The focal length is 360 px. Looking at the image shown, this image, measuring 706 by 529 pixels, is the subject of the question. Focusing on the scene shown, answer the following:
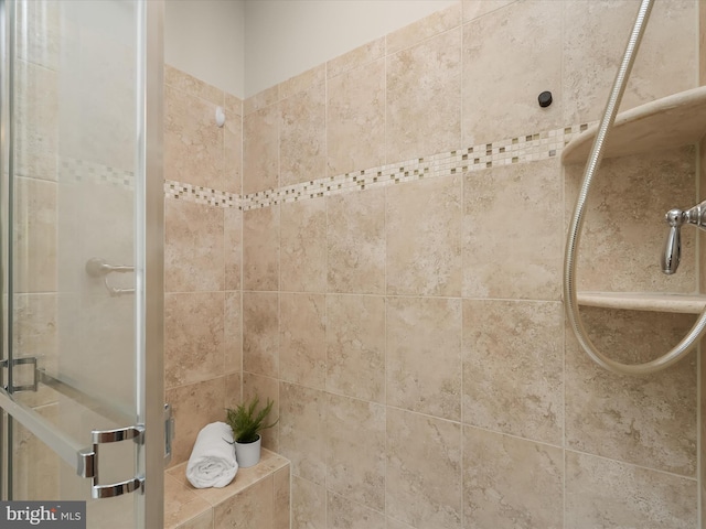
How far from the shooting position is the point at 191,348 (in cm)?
142

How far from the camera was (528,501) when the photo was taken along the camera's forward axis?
91cm

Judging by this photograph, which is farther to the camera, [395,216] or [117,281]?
[395,216]

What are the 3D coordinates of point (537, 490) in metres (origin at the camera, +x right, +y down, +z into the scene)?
(0.47, 0.58, 0.90)

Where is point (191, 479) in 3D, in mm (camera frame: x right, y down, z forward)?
(-559, 746, 1229)

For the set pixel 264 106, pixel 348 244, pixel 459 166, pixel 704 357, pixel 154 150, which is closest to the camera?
pixel 154 150

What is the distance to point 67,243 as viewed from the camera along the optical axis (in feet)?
2.21

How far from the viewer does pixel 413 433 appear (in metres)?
1.10

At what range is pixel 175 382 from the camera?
4.49ft

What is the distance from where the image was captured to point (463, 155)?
3.36 feet

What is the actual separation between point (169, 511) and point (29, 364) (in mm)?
661

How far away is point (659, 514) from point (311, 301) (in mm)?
1085

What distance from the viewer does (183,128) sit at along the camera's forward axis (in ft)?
4.60

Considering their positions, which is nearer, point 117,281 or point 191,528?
point 117,281

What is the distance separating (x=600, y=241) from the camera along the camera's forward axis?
0.84 meters

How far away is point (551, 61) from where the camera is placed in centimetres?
90

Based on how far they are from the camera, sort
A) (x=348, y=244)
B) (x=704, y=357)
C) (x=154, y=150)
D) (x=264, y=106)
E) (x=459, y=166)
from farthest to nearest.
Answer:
(x=264, y=106)
(x=348, y=244)
(x=459, y=166)
(x=704, y=357)
(x=154, y=150)

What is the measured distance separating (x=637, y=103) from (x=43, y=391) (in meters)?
1.43

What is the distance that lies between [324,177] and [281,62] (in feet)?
1.90

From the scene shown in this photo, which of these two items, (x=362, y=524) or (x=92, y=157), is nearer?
(x=92, y=157)

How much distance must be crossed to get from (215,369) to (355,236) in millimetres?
842

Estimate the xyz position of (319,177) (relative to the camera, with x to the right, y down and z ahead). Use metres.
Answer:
(-0.13, -0.33, 1.34)

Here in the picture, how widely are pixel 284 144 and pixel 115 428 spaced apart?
1.19 meters
